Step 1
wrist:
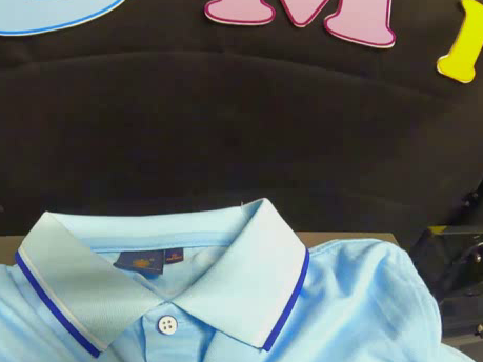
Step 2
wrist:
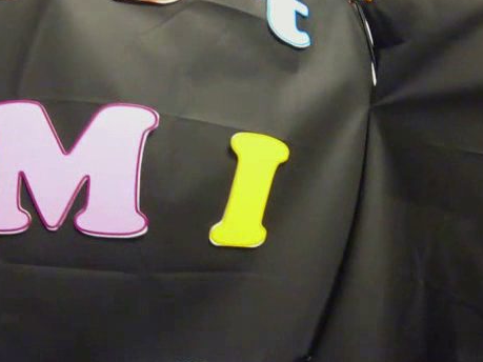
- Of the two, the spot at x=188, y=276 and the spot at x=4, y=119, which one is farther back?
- the spot at x=188, y=276
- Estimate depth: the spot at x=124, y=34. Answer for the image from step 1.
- 50.9 cm
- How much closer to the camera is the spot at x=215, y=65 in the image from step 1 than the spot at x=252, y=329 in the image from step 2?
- 22.8 cm
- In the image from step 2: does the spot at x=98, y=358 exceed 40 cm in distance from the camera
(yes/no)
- yes
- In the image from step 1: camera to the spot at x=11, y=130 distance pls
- 53.9 cm
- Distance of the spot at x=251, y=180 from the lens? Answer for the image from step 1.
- 78.6 cm
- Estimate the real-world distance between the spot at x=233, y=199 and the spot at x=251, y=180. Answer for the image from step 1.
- 7.1 cm
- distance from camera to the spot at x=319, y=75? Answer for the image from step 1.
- 64.8 cm
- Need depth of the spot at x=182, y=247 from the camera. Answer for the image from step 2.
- 73.4 cm
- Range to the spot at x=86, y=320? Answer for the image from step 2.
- 63.0 cm
